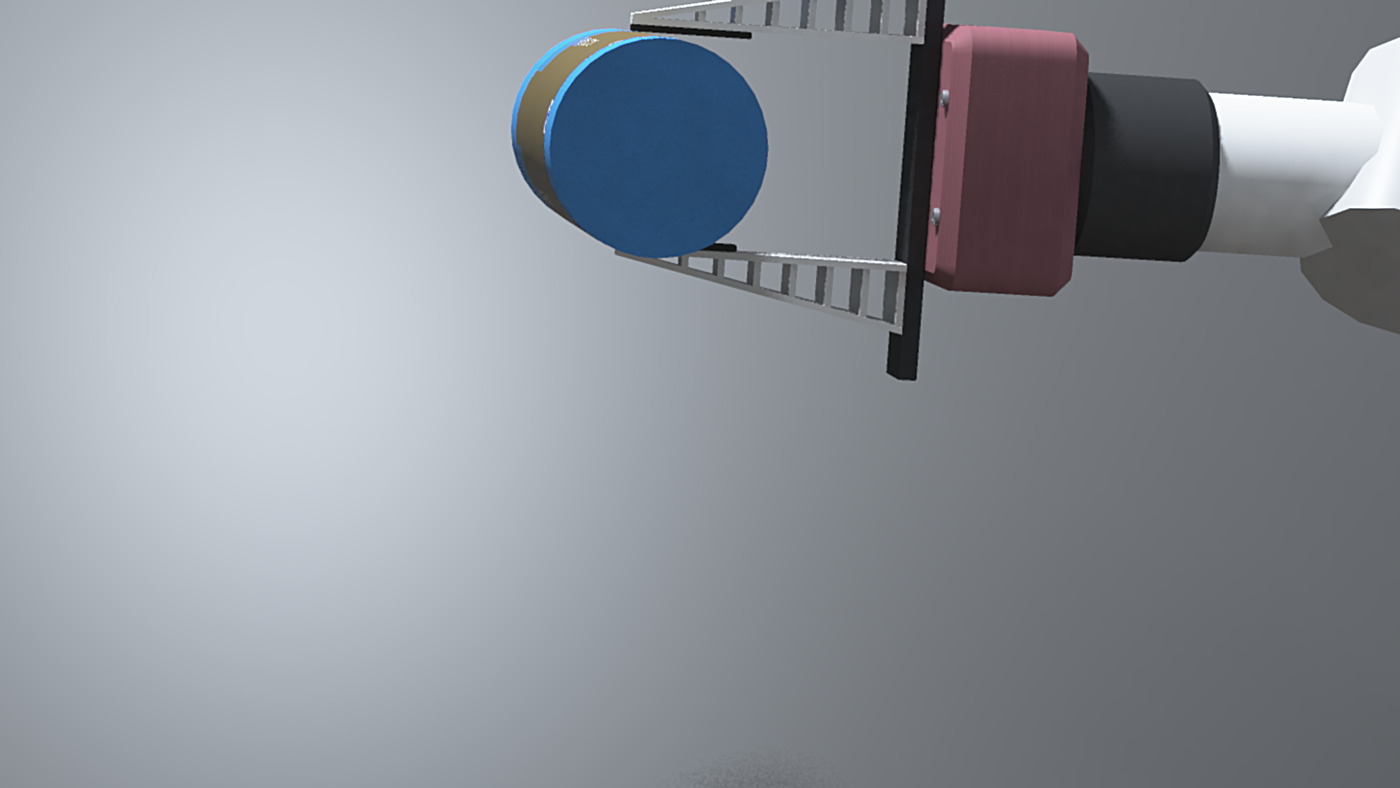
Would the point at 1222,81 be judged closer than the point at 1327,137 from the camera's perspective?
No

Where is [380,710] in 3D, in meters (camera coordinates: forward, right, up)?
(1.346, -0.106, -0.105)

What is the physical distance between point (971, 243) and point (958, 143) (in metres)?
0.03

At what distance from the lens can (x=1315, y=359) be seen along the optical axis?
143.1 centimetres

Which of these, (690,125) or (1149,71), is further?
(1149,71)

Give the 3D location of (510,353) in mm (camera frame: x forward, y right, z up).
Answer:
(1423, -66, 14)

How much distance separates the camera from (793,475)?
1.40m

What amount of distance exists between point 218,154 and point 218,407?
10.8cm

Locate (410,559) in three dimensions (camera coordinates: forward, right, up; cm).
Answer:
(137.7, -9.8, -5.6)

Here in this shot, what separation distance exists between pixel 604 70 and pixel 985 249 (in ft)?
0.45

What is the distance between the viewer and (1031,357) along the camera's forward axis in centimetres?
142.8

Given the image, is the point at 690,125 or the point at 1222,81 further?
the point at 1222,81

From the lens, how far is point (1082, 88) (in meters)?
1.17

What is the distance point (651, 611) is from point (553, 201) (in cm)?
27.1

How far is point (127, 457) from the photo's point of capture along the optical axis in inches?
54.95

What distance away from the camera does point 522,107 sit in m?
1.18

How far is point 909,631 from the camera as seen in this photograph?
4.487 feet

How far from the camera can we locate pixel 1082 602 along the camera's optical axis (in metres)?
1.38

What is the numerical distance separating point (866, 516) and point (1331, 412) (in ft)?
0.56

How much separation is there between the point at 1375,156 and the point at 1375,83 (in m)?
0.03

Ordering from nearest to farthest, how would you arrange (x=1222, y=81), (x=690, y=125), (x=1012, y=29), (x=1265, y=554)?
(x=690, y=125) < (x=1012, y=29) < (x=1265, y=554) < (x=1222, y=81)

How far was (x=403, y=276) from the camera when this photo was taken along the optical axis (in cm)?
143.9

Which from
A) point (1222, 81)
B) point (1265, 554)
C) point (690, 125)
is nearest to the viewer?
point (690, 125)
